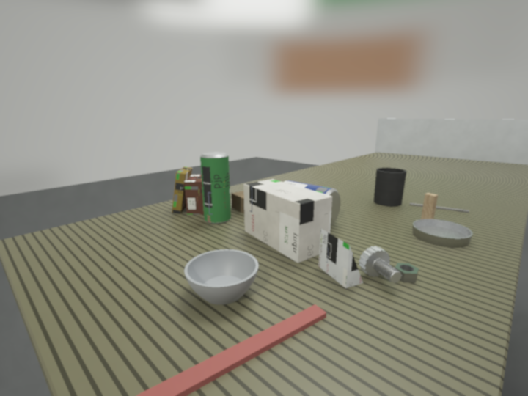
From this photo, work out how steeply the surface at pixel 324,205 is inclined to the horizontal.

approx. 90 degrees

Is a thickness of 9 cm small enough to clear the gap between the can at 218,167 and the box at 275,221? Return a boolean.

false

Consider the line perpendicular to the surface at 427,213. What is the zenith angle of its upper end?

approx. 90 degrees

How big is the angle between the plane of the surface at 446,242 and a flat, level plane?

approx. 85 degrees

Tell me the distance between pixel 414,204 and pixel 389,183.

approx. 8 cm

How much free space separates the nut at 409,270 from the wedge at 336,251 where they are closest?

approx. 5 cm

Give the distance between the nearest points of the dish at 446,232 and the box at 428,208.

approx. 2 cm

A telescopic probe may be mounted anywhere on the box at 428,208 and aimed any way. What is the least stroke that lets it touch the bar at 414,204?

approx. 9 cm

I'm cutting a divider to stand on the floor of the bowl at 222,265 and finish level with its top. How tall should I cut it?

approx. 3 cm

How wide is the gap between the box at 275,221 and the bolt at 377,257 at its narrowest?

approx. 7 cm

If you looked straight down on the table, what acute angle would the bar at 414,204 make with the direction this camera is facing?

approx. 61 degrees

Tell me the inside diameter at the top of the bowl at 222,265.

approx. 8 cm

